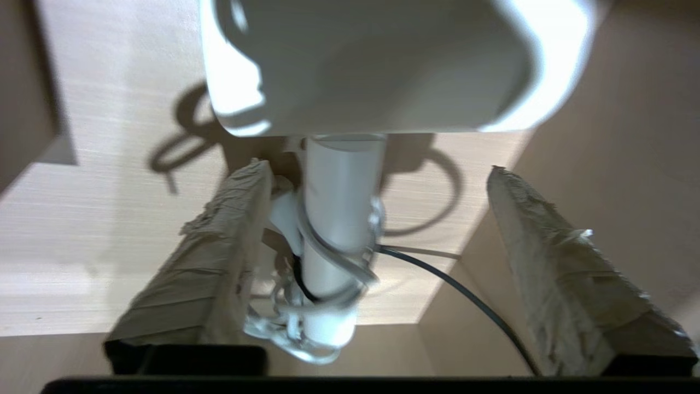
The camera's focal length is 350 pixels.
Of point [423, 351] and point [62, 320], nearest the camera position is point [62, 320].
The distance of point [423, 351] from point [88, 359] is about 24.2 cm.
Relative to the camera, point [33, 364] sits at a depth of 22.2 cm.
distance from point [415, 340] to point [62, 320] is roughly 25.7 cm
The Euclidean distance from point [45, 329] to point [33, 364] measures 2.1 cm.
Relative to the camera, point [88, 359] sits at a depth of 23.4 cm.
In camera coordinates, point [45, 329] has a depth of 23.4 cm.
